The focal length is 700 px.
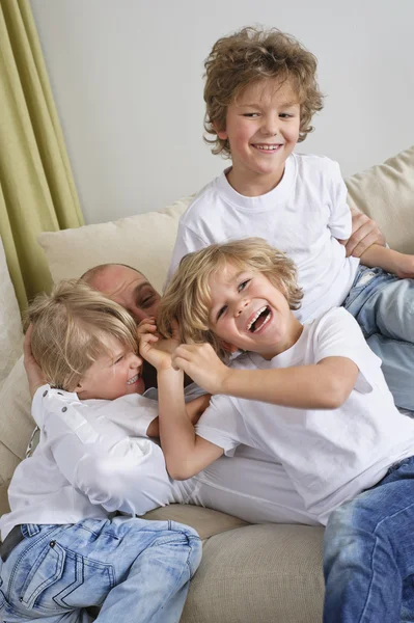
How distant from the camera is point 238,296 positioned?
137 cm

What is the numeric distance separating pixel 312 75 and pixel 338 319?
0.65 metres

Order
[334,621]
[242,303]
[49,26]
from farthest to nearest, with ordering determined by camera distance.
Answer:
[49,26] > [242,303] > [334,621]

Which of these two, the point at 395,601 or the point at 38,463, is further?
the point at 38,463

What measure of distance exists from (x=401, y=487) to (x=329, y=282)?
2.04ft

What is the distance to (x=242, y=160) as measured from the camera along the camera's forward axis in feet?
5.30

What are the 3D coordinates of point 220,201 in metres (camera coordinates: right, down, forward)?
(0.03, -0.26, 1.67)

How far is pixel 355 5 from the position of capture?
7.68ft

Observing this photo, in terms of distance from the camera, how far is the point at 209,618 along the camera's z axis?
1.25 metres

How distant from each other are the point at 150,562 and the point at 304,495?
1.02 feet

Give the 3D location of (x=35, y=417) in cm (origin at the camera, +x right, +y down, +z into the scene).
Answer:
(-36, 22, 146)

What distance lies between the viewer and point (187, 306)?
1.39 m

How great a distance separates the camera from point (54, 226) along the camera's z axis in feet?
8.27

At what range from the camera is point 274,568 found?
123cm

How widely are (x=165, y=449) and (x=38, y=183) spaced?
4.54ft

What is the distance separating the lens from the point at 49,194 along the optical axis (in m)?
2.48

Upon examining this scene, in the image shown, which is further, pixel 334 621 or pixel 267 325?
pixel 267 325

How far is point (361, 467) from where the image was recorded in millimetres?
1274

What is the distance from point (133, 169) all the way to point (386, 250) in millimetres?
1180

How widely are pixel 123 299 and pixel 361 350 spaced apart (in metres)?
0.60

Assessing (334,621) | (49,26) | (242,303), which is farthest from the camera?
(49,26)

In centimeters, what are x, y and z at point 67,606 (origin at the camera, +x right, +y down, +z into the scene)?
(-25, 54, 128)

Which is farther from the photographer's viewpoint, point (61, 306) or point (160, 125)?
point (160, 125)
